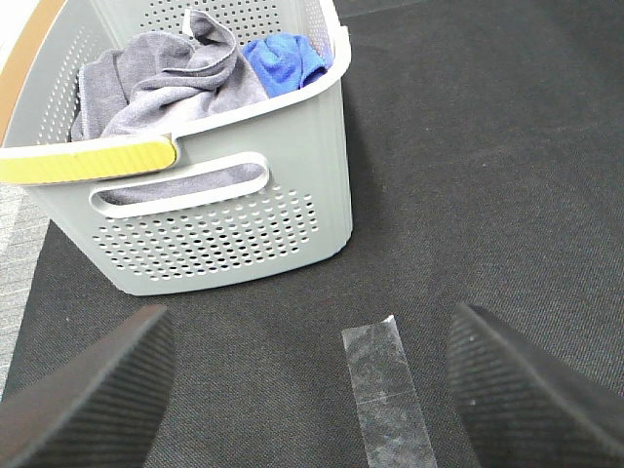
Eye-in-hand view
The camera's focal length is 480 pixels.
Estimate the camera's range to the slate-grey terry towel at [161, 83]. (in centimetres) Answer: Approx. 48.4 cm.
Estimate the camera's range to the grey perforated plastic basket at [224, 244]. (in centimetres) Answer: Approx. 38.5 cm.
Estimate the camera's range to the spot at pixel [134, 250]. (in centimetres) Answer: Approx. 38.1 cm.
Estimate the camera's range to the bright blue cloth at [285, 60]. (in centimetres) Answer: Approx. 50.7 cm.
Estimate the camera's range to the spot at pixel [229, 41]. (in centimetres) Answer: Approx. 49.3 cm.
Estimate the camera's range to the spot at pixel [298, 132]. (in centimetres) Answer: Approx. 31.6 cm.
